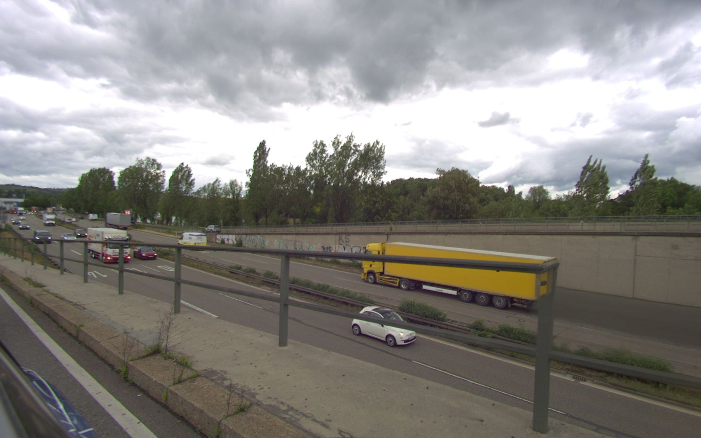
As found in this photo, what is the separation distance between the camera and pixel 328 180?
65.1 m

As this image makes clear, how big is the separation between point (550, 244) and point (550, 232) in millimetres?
981

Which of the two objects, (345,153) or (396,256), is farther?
(345,153)

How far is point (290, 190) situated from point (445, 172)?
29.4m

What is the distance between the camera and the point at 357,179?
63634 millimetres

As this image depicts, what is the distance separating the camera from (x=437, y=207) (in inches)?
1828

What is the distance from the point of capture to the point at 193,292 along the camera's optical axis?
28.7 m

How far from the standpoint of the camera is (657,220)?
32129 mm

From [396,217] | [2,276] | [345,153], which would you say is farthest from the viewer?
[345,153]

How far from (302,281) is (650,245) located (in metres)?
25.5

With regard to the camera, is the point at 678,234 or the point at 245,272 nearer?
the point at 678,234

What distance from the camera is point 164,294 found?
27.8 m

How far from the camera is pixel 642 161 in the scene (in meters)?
35.6

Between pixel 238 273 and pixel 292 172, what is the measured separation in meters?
36.3

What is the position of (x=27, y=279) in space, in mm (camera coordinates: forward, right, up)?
(9325, -8137, -1542)

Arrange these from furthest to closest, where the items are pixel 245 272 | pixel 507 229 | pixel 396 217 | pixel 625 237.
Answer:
1. pixel 396 217
2. pixel 507 229
3. pixel 245 272
4. pixel 625 237

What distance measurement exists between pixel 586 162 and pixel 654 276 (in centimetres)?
1602

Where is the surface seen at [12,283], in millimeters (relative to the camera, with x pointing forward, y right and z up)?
(9162, -8356, -1611)

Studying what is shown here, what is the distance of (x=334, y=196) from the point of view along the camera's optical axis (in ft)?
211

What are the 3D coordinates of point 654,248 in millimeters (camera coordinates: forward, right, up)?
(25705, 21844, -2092)

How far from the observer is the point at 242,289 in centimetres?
3044

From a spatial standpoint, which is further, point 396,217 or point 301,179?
point 301,179

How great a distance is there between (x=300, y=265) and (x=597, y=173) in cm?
3688
